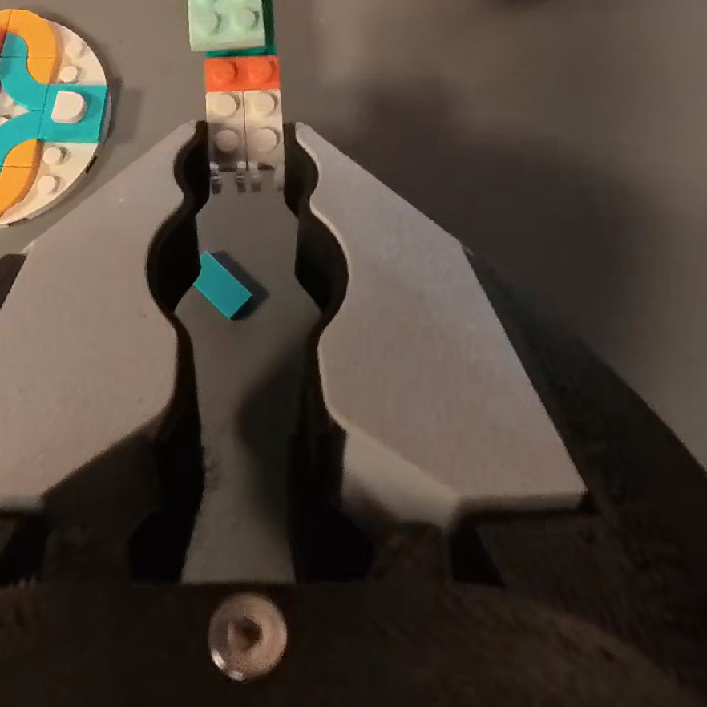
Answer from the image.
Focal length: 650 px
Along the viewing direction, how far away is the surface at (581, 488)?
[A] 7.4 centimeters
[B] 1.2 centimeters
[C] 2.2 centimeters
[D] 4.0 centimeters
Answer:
[A]
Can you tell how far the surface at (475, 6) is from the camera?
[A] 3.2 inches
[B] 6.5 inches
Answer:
[B]
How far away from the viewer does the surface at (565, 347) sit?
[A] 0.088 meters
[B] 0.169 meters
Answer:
[A]
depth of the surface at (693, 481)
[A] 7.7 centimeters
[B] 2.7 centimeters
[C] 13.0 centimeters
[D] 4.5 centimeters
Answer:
[A]
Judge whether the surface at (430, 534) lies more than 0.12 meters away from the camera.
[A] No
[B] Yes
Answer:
[A]
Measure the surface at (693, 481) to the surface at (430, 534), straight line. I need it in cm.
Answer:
2.9 centimeters
